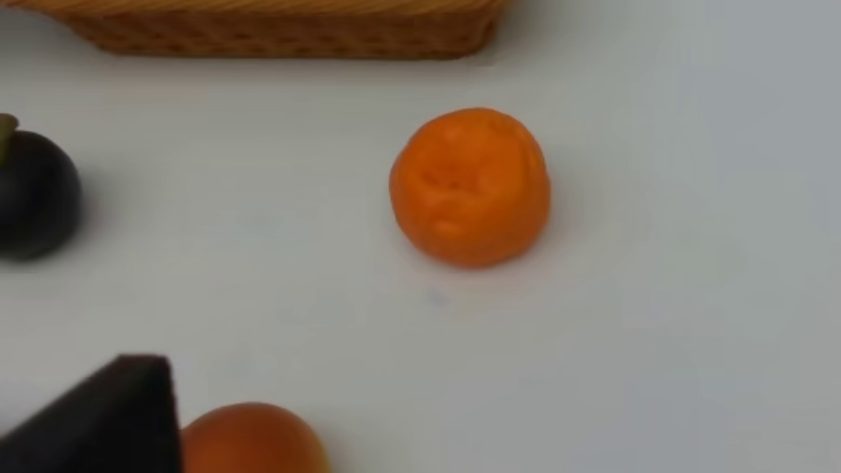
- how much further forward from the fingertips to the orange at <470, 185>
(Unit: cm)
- 28.4cm
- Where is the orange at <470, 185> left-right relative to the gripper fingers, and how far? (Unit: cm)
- 2.3cm left
